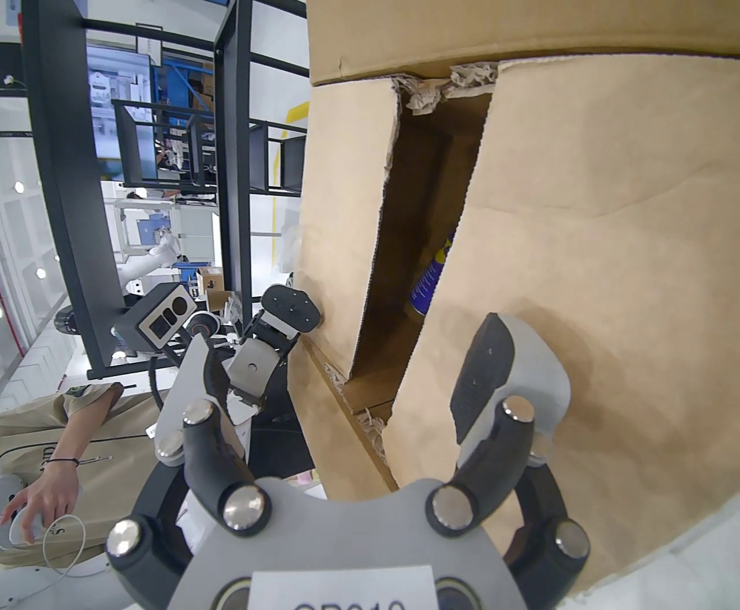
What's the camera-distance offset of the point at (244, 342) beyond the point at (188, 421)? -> Taking the point at (188, 421) as the reference, the point at (244, 342) is farther away by 19.2 cm.
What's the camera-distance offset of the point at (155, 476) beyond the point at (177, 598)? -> Taking the point at (177, 598) as the reference, the point at (155, 476) is farther away by 2.3 cm.
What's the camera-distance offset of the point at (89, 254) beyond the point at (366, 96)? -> Taking the point at (366, 96) as the reference, the point at (89, 254) is farther away by 39.4 cm.
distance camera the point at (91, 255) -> The distance from the camera to the point at (91, 255) is 57.0 cm.
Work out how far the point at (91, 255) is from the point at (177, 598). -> As the crow flies, the point at (91, 255) to the point at (177, 598) is 77.2 cm.
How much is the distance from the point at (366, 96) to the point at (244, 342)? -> Taking depth into account, the point at (366, 96) and the point at (244, 342) are 22.5 cm apart.
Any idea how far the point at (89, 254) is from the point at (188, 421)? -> The distance of the point at (89, 254) from the point at (188, 421) is about 72.9 cm.
